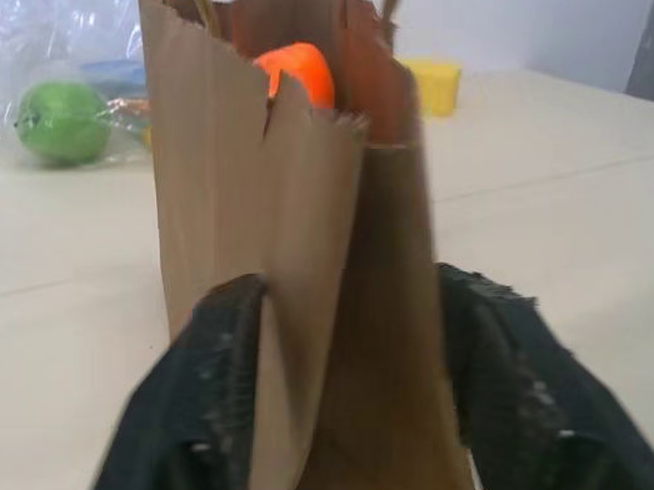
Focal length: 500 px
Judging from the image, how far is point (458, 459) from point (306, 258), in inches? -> 1.7 in
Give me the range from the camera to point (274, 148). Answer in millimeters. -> 89 mm
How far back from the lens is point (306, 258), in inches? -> 3.3 in
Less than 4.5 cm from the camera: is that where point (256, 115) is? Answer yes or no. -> No
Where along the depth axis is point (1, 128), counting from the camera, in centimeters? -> 41.2 cm
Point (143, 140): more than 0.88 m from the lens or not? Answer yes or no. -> No
